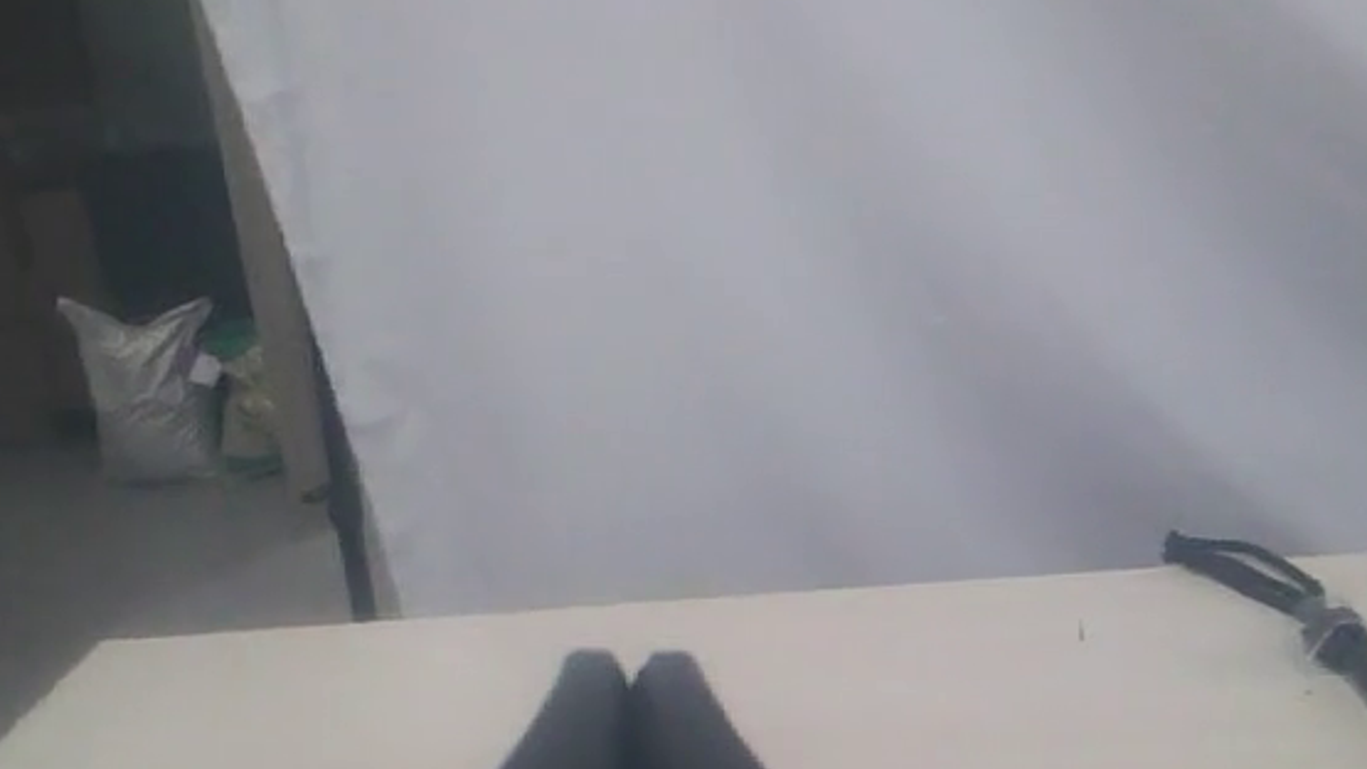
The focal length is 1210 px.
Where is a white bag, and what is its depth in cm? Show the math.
Location: (156, 417)
Opposite edges: (134, 326), (140, 481)
Size in pixels = √((140 − 134)² + (481 − 326)²) = 155 px
Actual size ≈ 28.4 cm
Depth = focal length × actual size ÷ size in pixels = 1210 × 28.4 ÷ 155 = 221.7 cm
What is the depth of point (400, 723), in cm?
60.6
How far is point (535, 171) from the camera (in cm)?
76.1
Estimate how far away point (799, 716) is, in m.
0.57
